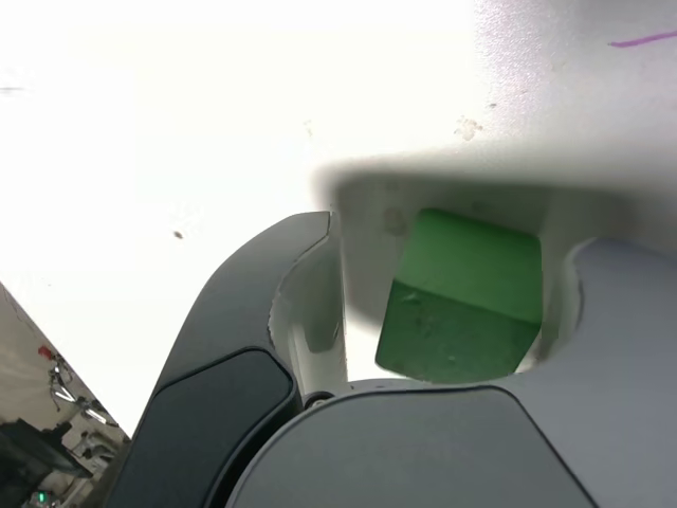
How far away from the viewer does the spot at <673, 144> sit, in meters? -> 0.104 meters
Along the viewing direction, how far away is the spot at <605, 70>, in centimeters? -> 10.0 centimeters
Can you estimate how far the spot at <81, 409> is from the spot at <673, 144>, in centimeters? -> 310.1 centimeters
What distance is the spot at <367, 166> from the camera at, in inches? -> 5.5 inches
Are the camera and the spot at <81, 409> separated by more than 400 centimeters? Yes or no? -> no
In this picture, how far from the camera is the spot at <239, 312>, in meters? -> 0.082 meters
